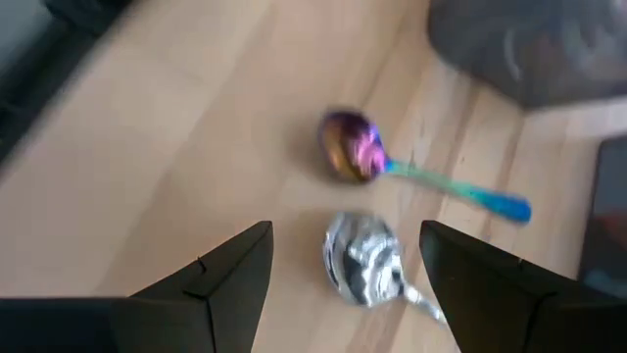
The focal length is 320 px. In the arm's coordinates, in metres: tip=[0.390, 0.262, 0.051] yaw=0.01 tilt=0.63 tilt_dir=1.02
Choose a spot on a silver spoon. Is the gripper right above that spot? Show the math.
Silver spoon: at (362, 260)
Spot straight below the gripper: (300, 232)
Gap right in the image ≈ 0.023 m
Gap up in the image ≈ -0.013 m
Image right, in the arm's axes = (cos(yaw), sin(yaw)) = (cos(0.01), sin(0.01)) = (1.000, 0.010)
Image up, in the arm's axes = (-sin(yaw), cos(yaw)) = (-0.010, 1.000)
Move = gap right * image right + gap up * image up = 0.023 * (1.000, 0.010) + (-0.013) * (-0.010, 1.000) = (0.023, -0.013) m
Target = tip + move = (0.390, 0.262) + (0.023, -0.013) = (0.413, 0.249) m
Distance to move = sqrt(0.023^2 + (-0.013)^2) = 0.026 m
Lined up (within 0.02 m)? 0.026 >= 0.02, so no
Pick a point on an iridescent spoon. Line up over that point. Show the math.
Iridescent spoon: at (354, 156)
Spot straight below the gripper: (300, 232)
Gap right in the image ≈ 0.018 m
Gap up in the image ≈ 0.035 m
Image right, in the arm's axes = (cos(yaw), sin(yaw)) = (cos(0.01), sin(0.01)) = (1.000, 0.010)
Image up, in the arm's axes = (-sin(yaw), cos(yaw)) = (-0.010, 1.000)
Move = gap right * image right + gap up * image up = 0.018 * (1.000, 0.010) + 0.035 * (-0.010, 1.000) = (0.018, 0.035) m
Target = tip + move = (0.390, 0.262) + (0.018, 0.035) = (0.408, 0.297) m
Distance to move = sqrt(0.018^2 + 0.035^2) = 0.039 m
Lined up already (within 0.02 m)? 0.039 >= 0.02, so no
